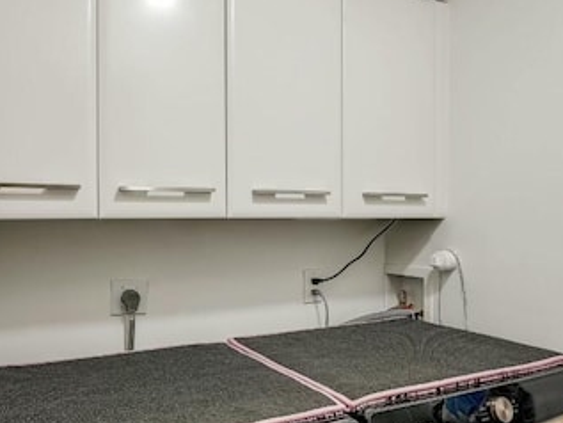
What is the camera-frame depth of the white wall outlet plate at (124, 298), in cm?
152.9
